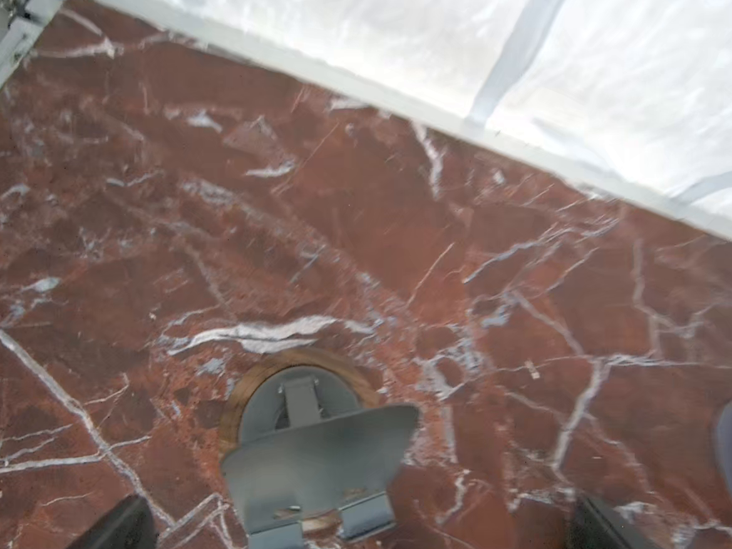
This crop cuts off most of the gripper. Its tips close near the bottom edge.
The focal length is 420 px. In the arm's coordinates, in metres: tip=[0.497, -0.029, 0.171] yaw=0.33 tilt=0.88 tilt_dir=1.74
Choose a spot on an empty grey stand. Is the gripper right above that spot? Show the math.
Empty grey stand: pixel (315, 460)
Spot straight below the gripper: (317, 501)
Gap right in the image ≈ -0.005 m
Gap up in the image ≈ 0.013 m
Image right, in the arm's axes = (cos(yaw), sin(yaw)) = (cos(0.33), sin(0.33)) = (0.946, 0.324)
Image up, in the arm's axes = (-sin(yaw), cos(yaw)) = (-0.324, 0.946)
Move = gap right × image right + gap up × image up = -0.005 × (0.946, 0.324) + 0.013 × (-0.324, 0.946) = (-0.009, 0.011) m
Goal = tip + move = (0.497, -0.029) + (-0.009, 0.011) = (0.488, -0.018) m
Distance to move = √((-0.009)² + 0.011²) = 0.014 m
Lined up (within 0.02 m)? 0.014 < 0.02, so yes
